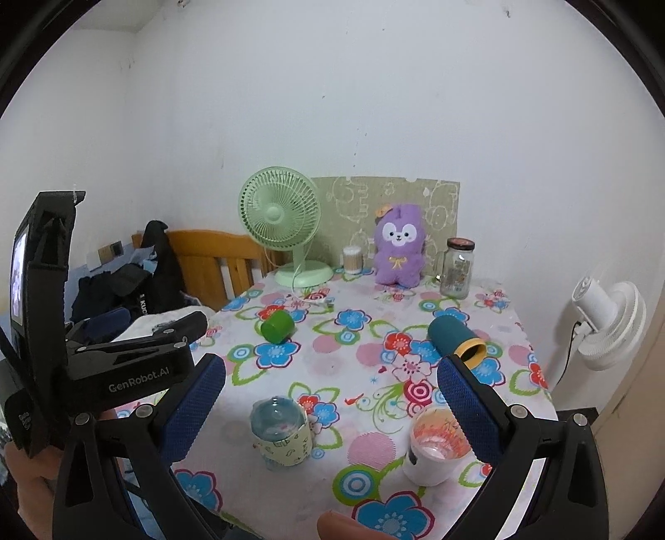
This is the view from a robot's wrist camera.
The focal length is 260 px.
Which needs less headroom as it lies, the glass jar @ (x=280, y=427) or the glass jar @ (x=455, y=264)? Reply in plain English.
The glass jar @ (x=280, y=427) is less tall.
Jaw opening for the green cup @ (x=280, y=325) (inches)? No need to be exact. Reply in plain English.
Somewhere near 3 inches.
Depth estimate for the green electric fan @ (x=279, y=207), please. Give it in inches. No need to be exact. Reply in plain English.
About 23 inches.
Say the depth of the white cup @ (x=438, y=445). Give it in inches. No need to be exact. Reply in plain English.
Maybe 9 inches.
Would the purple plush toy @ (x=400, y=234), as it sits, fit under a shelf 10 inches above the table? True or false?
True.
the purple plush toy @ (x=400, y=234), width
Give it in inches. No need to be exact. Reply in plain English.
5 inches wide.
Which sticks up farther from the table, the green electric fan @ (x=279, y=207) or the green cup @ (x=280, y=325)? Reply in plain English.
It's the green electric fan.
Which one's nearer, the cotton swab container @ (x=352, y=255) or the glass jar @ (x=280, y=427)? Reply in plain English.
It looks like the glass jar is nearer.
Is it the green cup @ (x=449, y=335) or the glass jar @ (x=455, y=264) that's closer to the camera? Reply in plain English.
The green cup, it seems.
